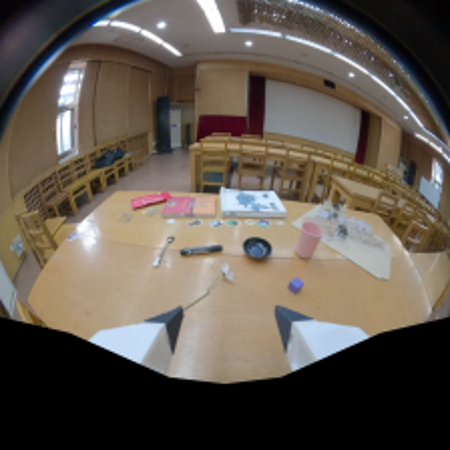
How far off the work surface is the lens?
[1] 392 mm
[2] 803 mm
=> 1
